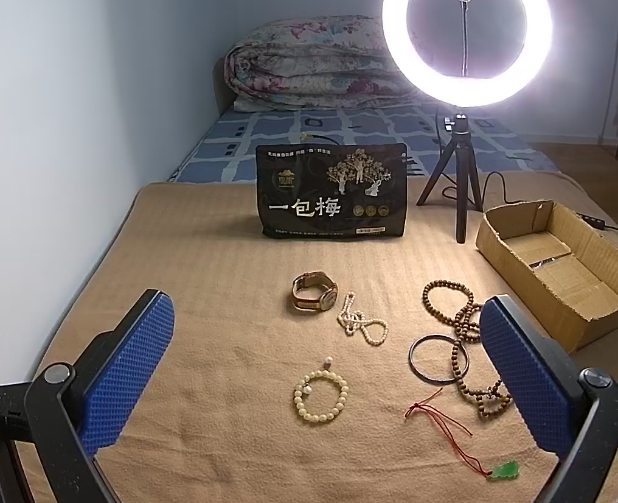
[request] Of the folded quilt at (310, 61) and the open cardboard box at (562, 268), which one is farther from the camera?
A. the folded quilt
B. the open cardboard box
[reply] A
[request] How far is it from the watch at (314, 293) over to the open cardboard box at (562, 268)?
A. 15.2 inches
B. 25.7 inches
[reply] A
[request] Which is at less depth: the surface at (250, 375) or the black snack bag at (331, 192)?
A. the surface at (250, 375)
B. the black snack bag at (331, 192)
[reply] A
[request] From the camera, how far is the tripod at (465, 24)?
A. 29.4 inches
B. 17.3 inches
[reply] B
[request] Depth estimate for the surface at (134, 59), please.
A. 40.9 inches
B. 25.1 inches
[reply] B
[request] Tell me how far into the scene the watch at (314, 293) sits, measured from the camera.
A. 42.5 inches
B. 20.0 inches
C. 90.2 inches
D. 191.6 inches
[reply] B
